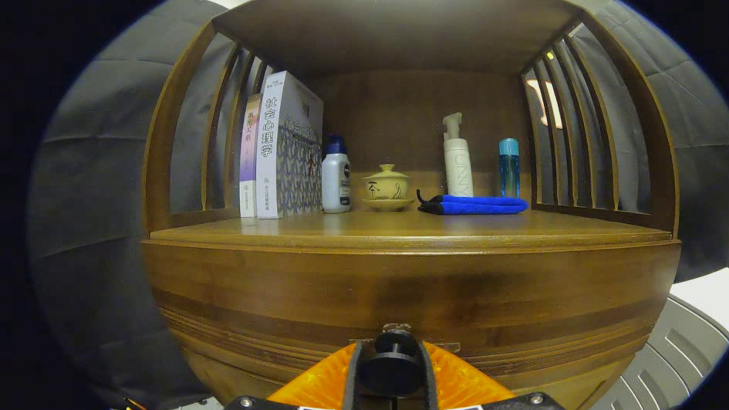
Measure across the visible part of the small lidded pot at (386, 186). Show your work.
True span ≈ 7.1 cm
Edges: (364, 187), (409, 187)
Apparent span = 409 − 364 = 45 px
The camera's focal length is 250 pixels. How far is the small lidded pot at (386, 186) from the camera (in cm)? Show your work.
Distance from the camera = focal length × true span / apparent span = 250 × 7.1 / 45 = 39.4 cm
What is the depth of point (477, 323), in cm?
16.2
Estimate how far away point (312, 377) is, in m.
0.097
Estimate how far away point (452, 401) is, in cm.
7.6
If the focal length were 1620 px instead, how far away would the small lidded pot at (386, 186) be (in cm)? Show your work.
Distance from the camera = focal length × true span / apparent span = 1620 × 7.1 / 45 = 255.6 cm
